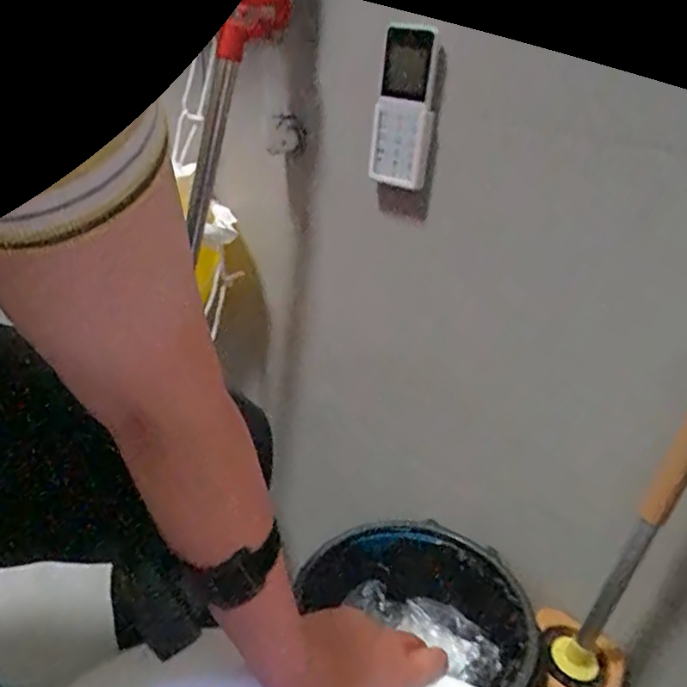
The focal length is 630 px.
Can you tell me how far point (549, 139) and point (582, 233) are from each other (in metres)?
0.07

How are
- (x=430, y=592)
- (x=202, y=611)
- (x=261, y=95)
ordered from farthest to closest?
(x=430, y=592) → (x=261, y=95) → (x=202, y=611)

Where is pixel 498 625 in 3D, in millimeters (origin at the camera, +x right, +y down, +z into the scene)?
(173, 315, 699)

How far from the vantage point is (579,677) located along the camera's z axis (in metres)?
0.65

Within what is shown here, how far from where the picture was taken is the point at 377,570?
78.3cm

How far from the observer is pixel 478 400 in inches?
29.55

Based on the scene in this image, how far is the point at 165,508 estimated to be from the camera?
40.8cm

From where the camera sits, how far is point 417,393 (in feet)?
2.75

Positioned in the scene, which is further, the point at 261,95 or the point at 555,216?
the point at 261,95

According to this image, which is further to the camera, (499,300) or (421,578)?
(421,578)

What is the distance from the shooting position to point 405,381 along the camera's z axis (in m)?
0.85

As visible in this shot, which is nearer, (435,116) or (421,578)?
(435,116)

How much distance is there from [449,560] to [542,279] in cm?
38.3

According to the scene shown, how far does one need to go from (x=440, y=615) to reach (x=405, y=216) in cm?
46.4

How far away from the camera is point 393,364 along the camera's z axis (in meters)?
0.85

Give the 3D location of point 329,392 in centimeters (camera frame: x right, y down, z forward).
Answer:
(-2.1, 7.4, 94.8)

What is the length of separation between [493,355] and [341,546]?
0.32 m

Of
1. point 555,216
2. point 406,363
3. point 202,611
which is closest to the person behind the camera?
point 202,611

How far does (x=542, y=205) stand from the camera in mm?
478

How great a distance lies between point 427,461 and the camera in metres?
0.86

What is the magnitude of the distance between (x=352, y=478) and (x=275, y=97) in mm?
549

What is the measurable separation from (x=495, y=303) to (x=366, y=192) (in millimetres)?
185

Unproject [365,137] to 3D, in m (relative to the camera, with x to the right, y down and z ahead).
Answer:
(0.023, -0.216, 0.658)
